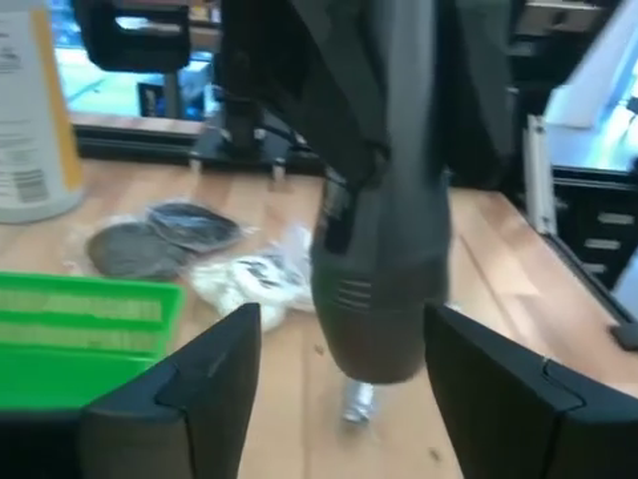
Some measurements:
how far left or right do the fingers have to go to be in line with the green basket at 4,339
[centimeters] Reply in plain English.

In the left-right direction, the green basket at 4,339 is displaced from the claw by 21 cm to the left.

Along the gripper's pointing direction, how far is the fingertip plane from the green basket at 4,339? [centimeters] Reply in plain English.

In the pointing direction, the distance still to close between the jaws and the green basket at 4,339 is 14 cm.

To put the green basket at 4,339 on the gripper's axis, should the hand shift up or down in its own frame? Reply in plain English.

For pointing at the green basket at 4,339, the required vertical shift in the gripper's own frame is down.

